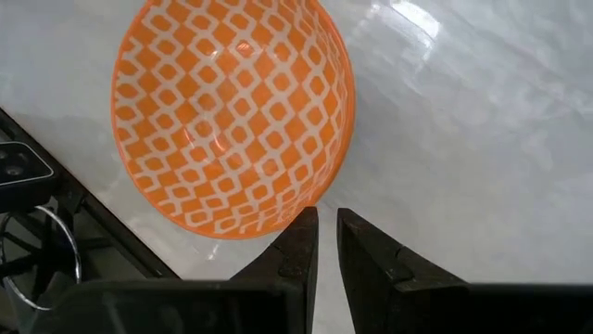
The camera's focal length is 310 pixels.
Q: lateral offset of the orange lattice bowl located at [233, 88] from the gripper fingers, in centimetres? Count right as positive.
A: -5.3
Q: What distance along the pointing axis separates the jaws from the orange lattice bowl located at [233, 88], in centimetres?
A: 9.1
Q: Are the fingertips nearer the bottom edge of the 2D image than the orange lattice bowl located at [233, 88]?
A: yes
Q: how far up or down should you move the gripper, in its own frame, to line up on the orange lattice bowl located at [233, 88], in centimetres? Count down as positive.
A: -3.8
